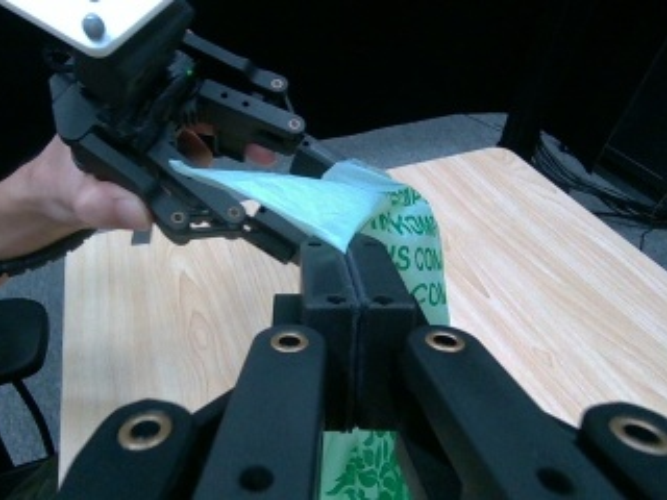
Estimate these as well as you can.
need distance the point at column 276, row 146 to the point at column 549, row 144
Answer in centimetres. 181.1
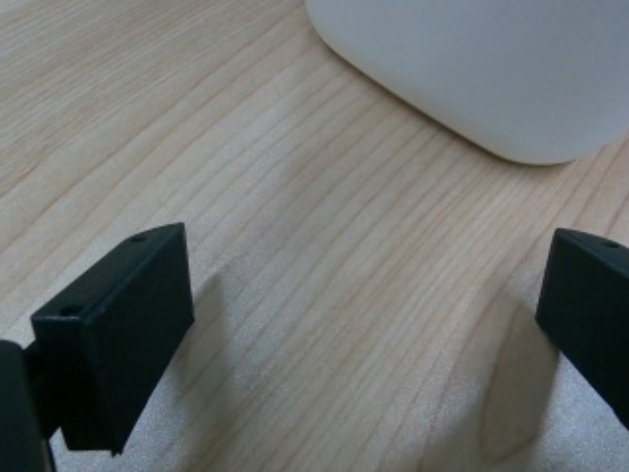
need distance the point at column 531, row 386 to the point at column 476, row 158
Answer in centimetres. 6.2
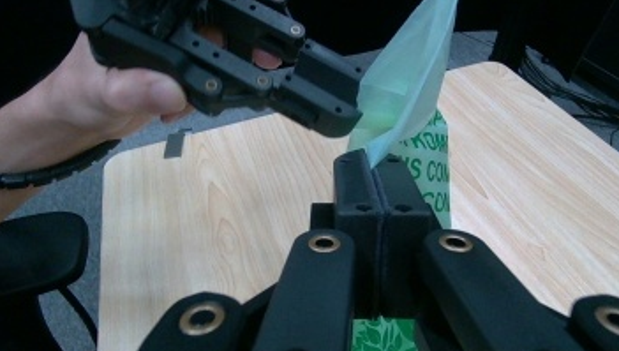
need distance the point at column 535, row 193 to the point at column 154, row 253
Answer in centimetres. 41.4
